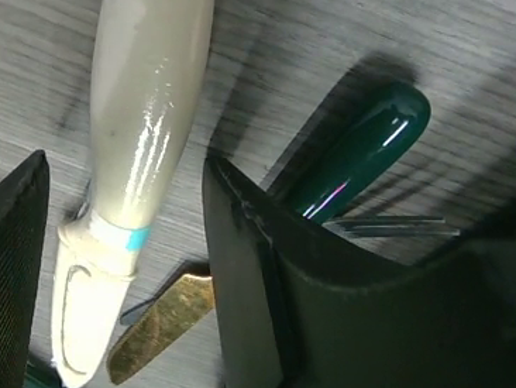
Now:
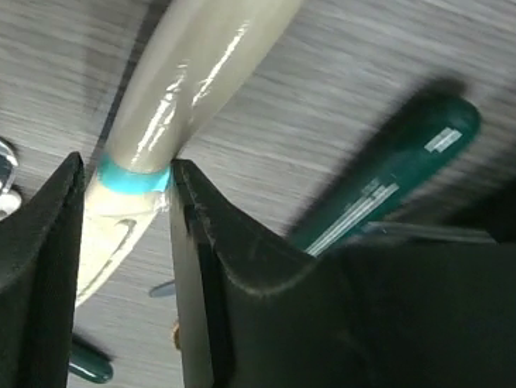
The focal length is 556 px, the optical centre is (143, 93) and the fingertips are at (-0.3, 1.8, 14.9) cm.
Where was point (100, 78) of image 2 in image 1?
[55, 53]
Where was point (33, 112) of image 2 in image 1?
out of view
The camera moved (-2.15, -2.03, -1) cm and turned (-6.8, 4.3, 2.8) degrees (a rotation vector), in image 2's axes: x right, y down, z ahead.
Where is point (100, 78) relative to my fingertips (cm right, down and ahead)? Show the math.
Same point in image 1: (55, 53)
Lens distortion: small
Without the rotation = (55, 53) rotated by (6.8, -4.3, -2.8) degrees = (6, -10)
Parallax in x = 6 − 100 = -94 px
Pixels from centre = 6 − 143 = -137 px
Depth = (focal length × move right − pixels from centre × move ahead) ÷ parallax = (556 × (-2.15) − (-137) × (-1)) ÷ (-94) = (-1195.4 − 137) ÷ (-94) = -1332.4 ÷ (-94) = 14.2 cm
Right of the camera = (x − centre x) × depth ÷ focal length = (100 − 143) × 14.2 ÷ 556 = -1.1 cm
Down from the camera = (y − centre y) × depth ÷ focal length = (78 − 93) × 14.2 ÷ 556 = -0.4 cm
From the fingertips = (right, down, depth) − fingertips = (-1.1, -0.4, 14.2) − (-0.3, 1.8, 14.9) = (-0.8, -2.2, -0.7) cm
Between the fingers? no
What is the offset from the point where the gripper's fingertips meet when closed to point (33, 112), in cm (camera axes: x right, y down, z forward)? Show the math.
Same point in image 1: out of view, so can't triangulate
Depth by eye ≈ 15.3 cm
Right of the camera = (x − centre x) × depth ÷ focal length = (33 − 143) × 15.3 ÷ 556 = -3.0 cm
Down from the camera = (y − centre y) × depth ÷ focal length = (112 − 93) × 15.3 ÷ 556 = 0.5 cm
From the fingertips = (right, down, depth) − fingertips = (-3.0, 0.5, 15.3) − (-0.3, 1.8, 14.9) = (-2.7, -1.3, 0.4) cm
Between the fingers? maybe
